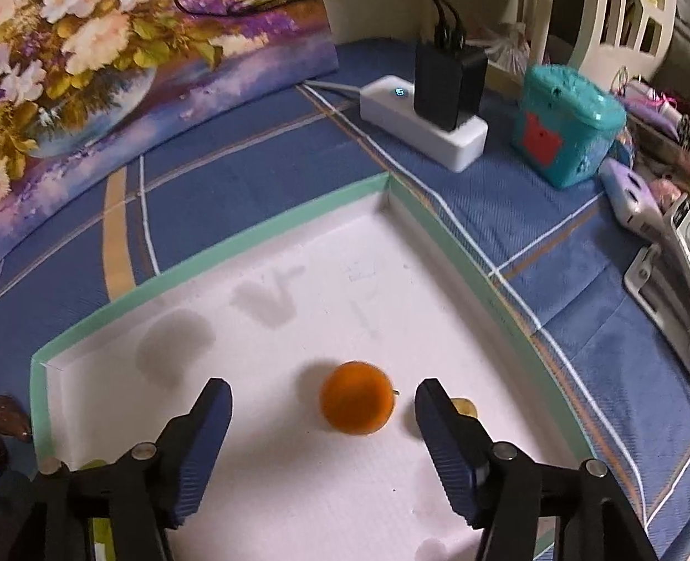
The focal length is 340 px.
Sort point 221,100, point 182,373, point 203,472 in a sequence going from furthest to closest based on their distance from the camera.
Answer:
point 221,100 → point 182,373 → point 203,472

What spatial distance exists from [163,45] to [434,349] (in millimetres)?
367

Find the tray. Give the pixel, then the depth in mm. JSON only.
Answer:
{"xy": [223, 249], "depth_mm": 200}

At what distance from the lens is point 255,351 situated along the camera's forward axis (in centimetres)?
19.1

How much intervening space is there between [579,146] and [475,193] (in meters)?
0.10

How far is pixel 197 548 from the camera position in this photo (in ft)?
0.43

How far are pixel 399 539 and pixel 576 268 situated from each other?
0.687 feet

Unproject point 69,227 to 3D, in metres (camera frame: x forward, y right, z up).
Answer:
(0.267, -0.287, 0.061)

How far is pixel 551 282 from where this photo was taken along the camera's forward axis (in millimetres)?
202

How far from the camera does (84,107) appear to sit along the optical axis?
9.47 inches

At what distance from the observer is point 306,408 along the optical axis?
0.17m

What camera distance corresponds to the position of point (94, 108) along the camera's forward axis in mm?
248

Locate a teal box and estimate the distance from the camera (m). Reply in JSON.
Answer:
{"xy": [567, 124], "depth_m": 0.199}

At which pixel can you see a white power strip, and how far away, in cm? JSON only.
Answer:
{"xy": [425, 127], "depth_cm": 25.1}

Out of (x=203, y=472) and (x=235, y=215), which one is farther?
(x=235, y=215)

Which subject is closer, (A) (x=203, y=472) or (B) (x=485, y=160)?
(A) (x=203, y=472)

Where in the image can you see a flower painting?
[46, 55]

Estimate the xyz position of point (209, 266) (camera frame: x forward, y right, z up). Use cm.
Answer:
(20.2, -8.5, 1.0)

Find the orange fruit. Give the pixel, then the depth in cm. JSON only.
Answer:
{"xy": [357, 397], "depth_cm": 14.9}

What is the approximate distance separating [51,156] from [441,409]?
1.370ft

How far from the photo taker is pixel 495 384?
0.562 ft

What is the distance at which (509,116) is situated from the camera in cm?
30.1
